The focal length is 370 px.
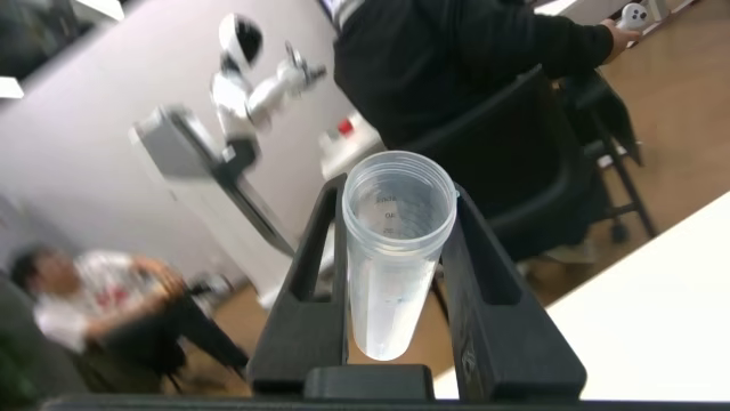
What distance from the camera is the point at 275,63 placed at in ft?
8.976

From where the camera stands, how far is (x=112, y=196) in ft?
9.760

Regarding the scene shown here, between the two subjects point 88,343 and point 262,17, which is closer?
point 88,343

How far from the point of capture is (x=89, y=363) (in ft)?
5.929

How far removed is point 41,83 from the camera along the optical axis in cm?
268.3

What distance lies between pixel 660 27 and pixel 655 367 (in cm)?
300.7

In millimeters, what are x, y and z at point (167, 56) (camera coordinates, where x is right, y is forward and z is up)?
(-1412, 2692, 1086)

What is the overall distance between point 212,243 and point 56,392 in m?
1.369

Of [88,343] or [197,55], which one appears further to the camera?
[197,55]

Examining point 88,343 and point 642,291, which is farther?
point 88,343

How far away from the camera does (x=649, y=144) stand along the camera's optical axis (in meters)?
1.539

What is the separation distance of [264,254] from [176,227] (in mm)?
1611

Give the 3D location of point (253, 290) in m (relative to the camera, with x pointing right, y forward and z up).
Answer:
(-0.881, 3.088, -0.726)

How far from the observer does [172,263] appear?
125.29 inches

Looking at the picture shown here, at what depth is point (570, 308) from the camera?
1.041 feet

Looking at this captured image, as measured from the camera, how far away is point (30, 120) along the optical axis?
2.748 metres

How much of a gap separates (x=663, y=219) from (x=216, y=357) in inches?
78.88

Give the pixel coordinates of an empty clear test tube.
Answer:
(394,268)
